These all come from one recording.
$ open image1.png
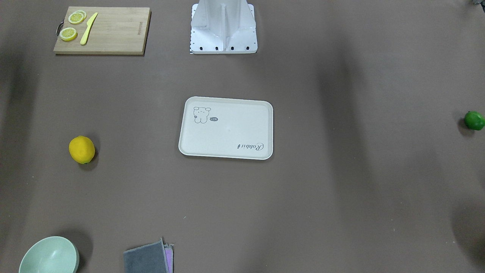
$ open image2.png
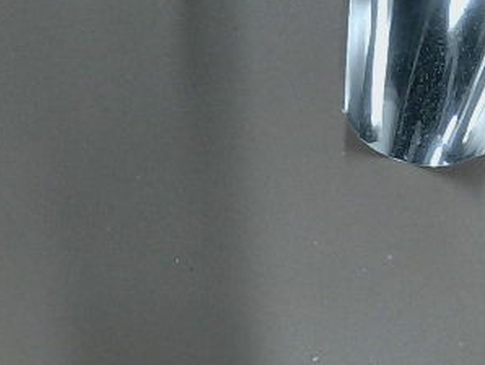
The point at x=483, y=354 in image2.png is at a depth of 14 inches.
